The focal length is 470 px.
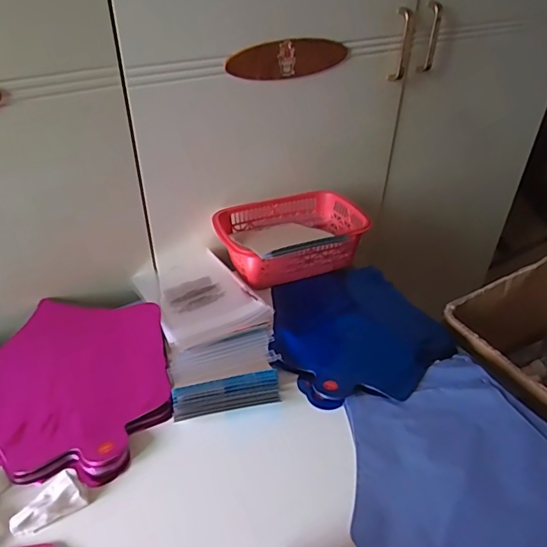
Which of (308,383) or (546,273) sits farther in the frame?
(546,273)

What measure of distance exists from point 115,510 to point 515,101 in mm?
1180

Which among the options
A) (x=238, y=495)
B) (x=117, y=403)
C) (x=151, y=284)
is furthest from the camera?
(x=151, y=284)

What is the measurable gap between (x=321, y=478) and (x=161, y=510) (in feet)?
0.503

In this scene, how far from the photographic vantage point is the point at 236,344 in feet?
1.874

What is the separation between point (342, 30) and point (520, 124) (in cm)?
62.2

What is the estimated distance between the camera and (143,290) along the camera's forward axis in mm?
706

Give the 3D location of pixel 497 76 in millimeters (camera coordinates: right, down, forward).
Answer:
(534, -468, 1114)

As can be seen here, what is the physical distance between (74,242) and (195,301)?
21.6cm

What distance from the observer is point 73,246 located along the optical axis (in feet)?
2.280

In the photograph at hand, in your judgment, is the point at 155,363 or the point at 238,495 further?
the point at 155,363

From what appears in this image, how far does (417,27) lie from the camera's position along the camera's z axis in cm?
76.0

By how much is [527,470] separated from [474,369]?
132 millimetres

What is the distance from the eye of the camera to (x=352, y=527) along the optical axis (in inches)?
15.91

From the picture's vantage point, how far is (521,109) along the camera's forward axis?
3.647ft

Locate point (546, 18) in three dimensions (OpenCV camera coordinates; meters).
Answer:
(0.578, -0.540, 0.990)

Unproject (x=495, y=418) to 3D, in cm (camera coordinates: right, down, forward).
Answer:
(24.2, 15.9, 51.1)

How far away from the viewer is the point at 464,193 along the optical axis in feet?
4.226

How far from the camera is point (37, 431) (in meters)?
0.476

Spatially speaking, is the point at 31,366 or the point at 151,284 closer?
the point at 31,366

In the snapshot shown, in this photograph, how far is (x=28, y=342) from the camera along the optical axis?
0.570m

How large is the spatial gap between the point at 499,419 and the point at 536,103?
0.878 meters

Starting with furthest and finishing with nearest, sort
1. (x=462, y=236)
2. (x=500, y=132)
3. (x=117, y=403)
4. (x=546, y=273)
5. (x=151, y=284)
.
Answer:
1. (x=462, y=236)
2. (x=500, y=132)
3. (x=546, y=273)
4. (x=151, y=284)
5. (x=117, y=403)
